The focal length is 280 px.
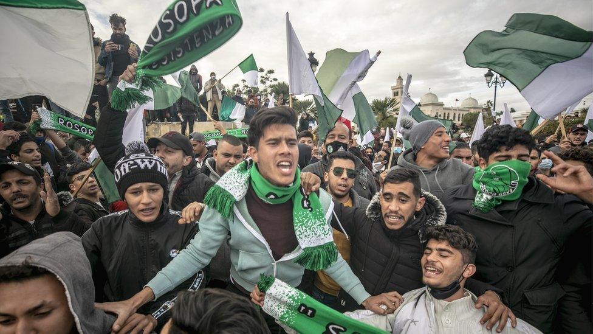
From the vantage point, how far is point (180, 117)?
38.4 ft

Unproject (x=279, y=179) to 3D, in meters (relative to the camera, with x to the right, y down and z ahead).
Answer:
(-0.13, 0.09, 2.05)

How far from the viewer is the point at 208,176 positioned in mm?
4160

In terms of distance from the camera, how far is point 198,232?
211 centimetres

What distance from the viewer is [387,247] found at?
244cm

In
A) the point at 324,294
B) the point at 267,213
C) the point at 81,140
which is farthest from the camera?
the point at 81,140

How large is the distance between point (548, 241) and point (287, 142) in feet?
7.15

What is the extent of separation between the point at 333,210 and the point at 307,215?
24.6 inches

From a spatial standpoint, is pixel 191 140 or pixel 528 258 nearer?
pixel 528 258

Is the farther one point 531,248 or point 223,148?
point 223,148

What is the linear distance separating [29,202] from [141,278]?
5.04ft

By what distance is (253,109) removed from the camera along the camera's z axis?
11508mm

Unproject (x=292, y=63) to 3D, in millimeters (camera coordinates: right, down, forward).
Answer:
(-64, -1663, 4504)

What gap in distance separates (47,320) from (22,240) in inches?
70.9

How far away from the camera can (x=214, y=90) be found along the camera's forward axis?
487 inches

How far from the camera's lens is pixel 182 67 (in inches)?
119

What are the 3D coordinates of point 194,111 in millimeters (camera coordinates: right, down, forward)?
(-4176, -2269, 11477)

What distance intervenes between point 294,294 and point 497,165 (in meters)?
2.02

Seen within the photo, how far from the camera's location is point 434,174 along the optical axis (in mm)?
3541

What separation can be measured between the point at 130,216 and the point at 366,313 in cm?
197

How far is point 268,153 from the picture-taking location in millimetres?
2092

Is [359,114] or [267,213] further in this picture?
[359,114]

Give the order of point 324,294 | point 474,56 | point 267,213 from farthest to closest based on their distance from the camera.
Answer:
point 474,56 > point 324,294 > point 267,213
